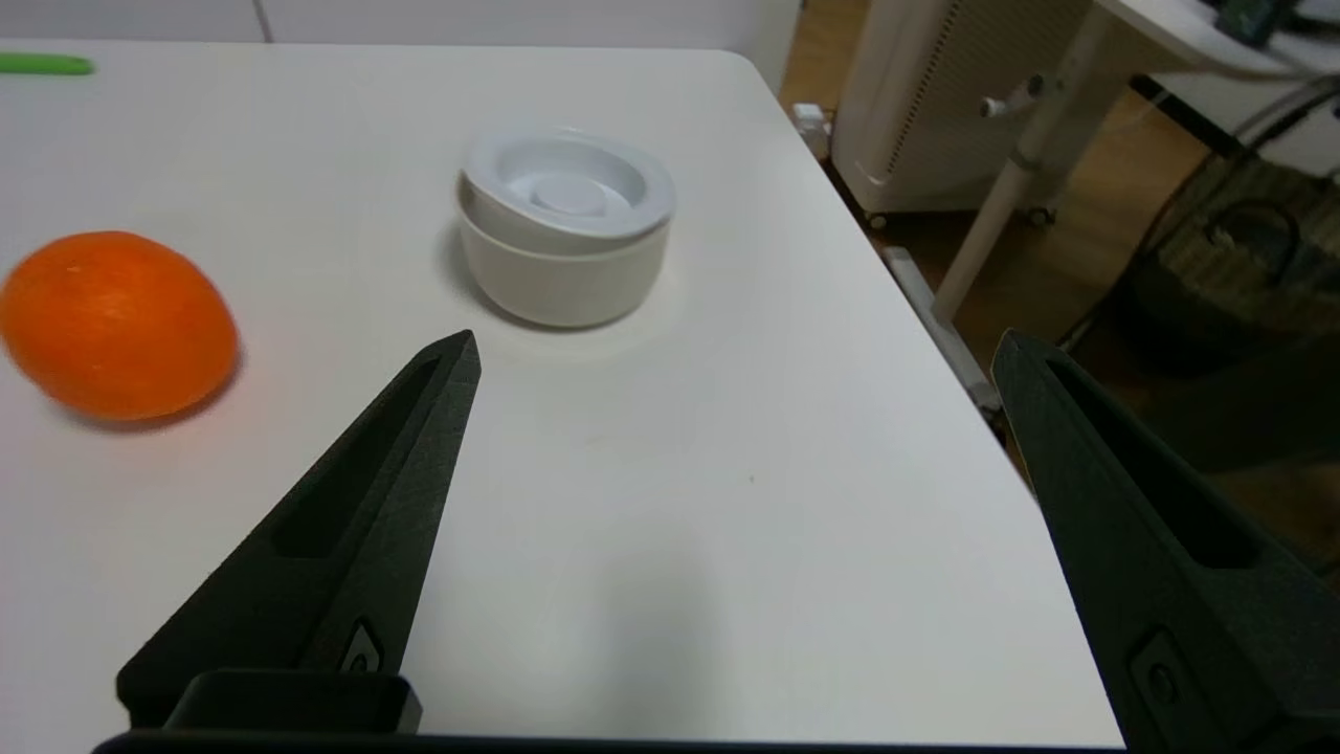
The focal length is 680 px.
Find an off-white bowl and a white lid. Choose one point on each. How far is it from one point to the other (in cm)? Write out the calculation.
Off-white bowl: pixel (570, 289), depth ≈ 32.9 cm
White lid: pixel (583, 184), depth ≈ 35.5 cm
Gap in the image plane ≈ 5.8 cm
Depth gap = 35.5 − 32.9 = 2.6 cm
Distance = √(gap in the image plane² + depth gap²) = √(5.8² + 2.6²) = 6.4 cm
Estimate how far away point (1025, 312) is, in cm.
169.8
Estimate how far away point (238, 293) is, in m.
0.344
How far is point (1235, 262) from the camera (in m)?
1.363
